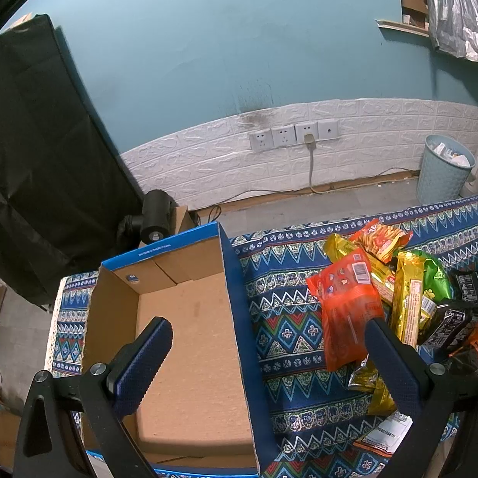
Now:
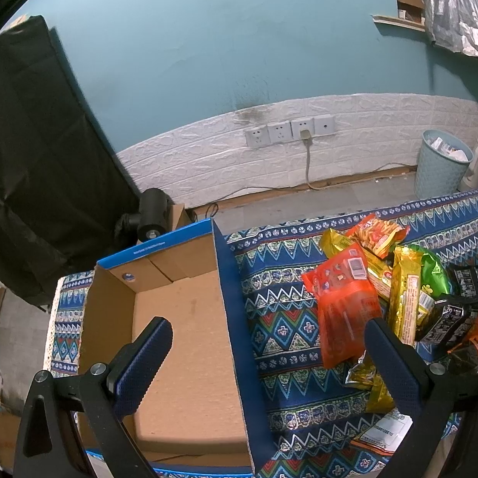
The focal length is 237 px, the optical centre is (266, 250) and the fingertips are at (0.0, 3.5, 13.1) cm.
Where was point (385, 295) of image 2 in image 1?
[388, 299]
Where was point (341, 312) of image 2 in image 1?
[345, 316]
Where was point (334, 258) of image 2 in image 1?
[338, 263]
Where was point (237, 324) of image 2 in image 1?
[241, 327]
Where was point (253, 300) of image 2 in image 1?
[258, 303]
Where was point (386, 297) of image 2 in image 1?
[389, 302]
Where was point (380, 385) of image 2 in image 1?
[382, 388]
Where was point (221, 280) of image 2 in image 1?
[227, 283]
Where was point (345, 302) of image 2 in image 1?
[349, 306]
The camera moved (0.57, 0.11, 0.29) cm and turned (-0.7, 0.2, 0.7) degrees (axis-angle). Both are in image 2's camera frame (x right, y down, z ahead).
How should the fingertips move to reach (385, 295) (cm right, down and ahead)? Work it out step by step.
Same point in image 1: (388, 299)
Lens distortion: too large to triangulate
Depth ≈ 30.0 cm
Right of the camera ≈ 16.8 cm
Down from the camera ≈ 6.3 cm
Offset = (right, down, depth) - fingertips = (16.8, 6.3, 30.0) - (0.0, 3.5, 13.1) = (16.8, 2.8, 16.9) cm
Between the fingers? no
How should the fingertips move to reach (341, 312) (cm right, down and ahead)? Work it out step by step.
Same point in image 1: (345, 316)
Lens distortion: small
With the camera's turn undone = (345, 316) rotated by (0.7, -0.2, -0.7) degrees = (345, 312)
Shift in x = 345 - 341 = 4 px, too small to triangulate
Depth ≈ 27.7 cm
Right of the camera ≈ 9.3 cm
Down from the camera ≈ 7.6 cm
Offset = (right, down, depth) - fingertips = (9.3, 7.6, 27.7) - (0.0, 3.5, 13.1) = (9.3, 4.1, 14.6) cm
Between the fingers? no
